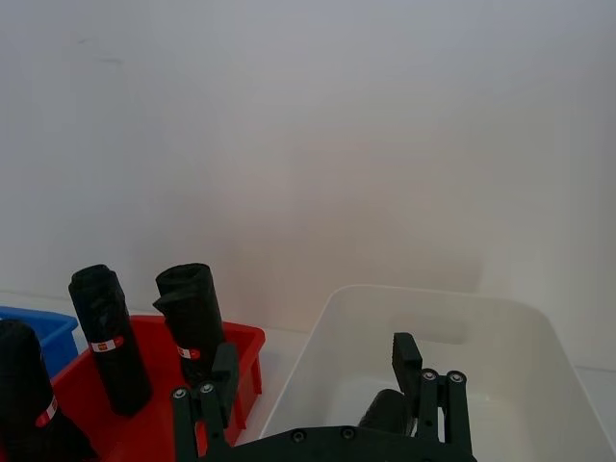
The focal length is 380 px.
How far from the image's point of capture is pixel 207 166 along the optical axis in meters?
0.458

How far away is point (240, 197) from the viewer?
46.1 cm

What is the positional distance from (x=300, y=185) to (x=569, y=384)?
302 mm

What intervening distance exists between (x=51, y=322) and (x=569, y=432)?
20.40 inches

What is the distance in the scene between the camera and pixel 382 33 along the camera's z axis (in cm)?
35.2

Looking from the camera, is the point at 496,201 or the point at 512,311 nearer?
the point at 512,311

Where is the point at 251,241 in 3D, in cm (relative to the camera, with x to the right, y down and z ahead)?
(-6.9, 1.2, 48.1)

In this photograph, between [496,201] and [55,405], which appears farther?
[496,201]

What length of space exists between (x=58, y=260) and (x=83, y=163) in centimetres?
18.5

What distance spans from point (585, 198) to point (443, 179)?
0.131 meters

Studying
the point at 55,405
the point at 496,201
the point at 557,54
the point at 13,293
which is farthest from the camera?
the point at 13,293

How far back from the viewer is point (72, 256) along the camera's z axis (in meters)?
0.580

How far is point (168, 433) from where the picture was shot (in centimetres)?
37.2

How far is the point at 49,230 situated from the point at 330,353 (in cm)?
47.6

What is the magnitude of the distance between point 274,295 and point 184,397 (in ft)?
1.225

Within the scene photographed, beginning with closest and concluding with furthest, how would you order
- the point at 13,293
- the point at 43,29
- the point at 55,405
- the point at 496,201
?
the point at 55,405
the point at 496,201
the point at 43,29
the point at 13,293

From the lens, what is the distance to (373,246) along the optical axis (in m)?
0.436

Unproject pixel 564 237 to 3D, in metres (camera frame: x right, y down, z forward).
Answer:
(0.257, 0.006, 0.375)

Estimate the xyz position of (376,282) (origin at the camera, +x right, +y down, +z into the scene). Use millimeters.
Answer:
(84, 61, 453)

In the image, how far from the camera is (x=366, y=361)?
407 millimetres

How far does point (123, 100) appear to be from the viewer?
456 millimetres

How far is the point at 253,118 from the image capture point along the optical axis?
1.375 ft

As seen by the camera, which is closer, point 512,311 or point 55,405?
point 55,405
